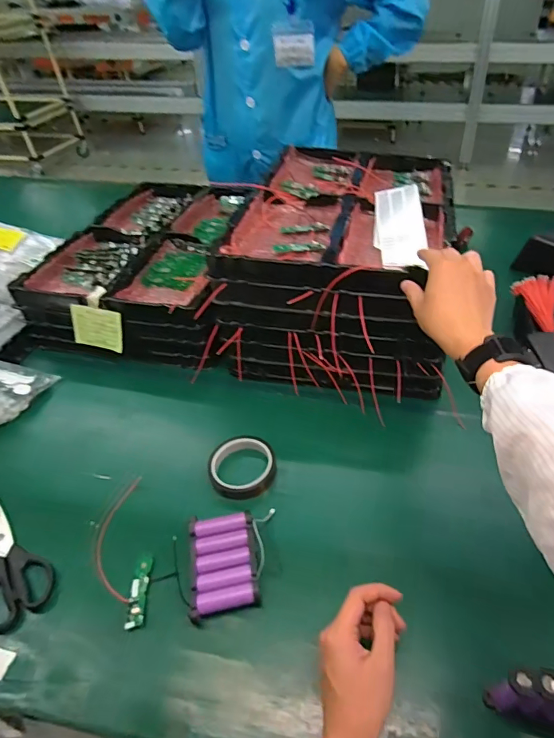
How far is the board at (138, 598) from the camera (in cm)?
51.5
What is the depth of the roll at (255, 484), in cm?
63.4
